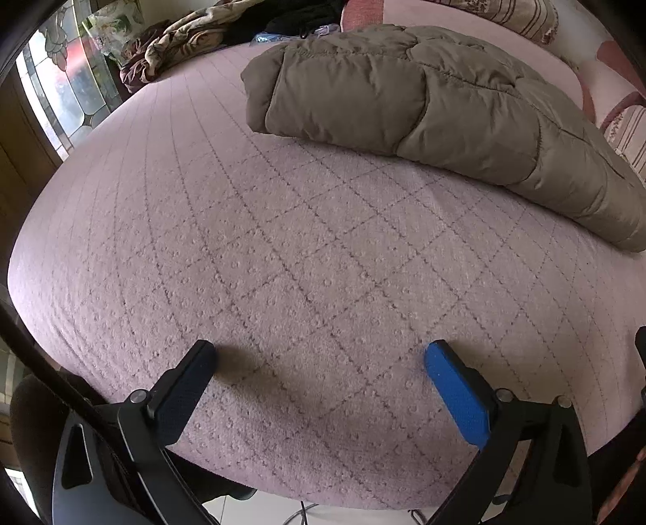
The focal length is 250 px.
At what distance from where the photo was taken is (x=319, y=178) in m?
0.166

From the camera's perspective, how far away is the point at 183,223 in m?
0.144

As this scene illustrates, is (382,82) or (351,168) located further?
(351,168)

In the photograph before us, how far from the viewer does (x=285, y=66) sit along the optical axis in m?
0.126

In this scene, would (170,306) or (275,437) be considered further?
(170,306)

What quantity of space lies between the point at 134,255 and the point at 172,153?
12.0 centimetres

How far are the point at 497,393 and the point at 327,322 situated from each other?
8.1 centimetres

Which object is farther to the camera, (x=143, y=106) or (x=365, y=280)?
(x=143, y=106)

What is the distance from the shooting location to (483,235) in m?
0.142

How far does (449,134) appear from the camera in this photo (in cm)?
13.0

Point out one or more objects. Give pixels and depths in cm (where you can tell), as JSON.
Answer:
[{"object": "stained-glass window", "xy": [60, 89]}, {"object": "pink quilted bed cover", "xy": [282, 263], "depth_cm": 13.1}, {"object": "olive-brown quilted puffer jacket", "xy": [424, 105], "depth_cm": 12.2}]

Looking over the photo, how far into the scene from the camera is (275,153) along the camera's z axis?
0.599 feet

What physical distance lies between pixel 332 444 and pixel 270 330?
62 millimetres

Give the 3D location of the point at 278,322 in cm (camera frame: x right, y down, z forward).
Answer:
(-2.1, 2.5, 11.6)

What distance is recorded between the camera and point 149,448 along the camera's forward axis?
40 millimetres

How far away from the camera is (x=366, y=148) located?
0.167 metres

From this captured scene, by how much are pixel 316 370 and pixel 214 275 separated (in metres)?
0.074

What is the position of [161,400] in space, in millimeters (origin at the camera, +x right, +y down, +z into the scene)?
(-52, 42, 60)
